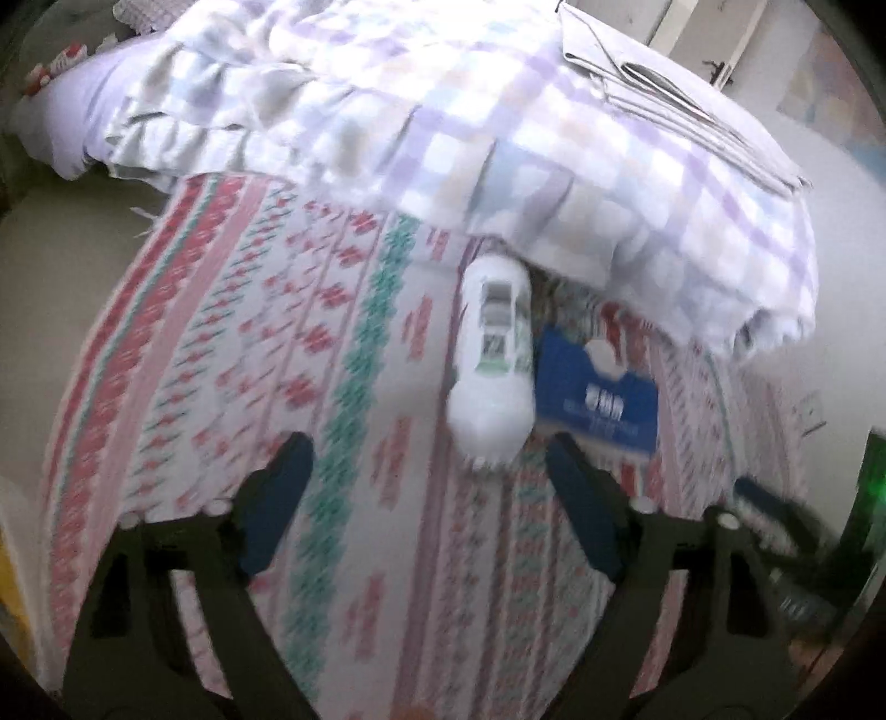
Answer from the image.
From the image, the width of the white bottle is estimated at 0.033 meters.
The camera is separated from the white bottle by 0.128 meters.
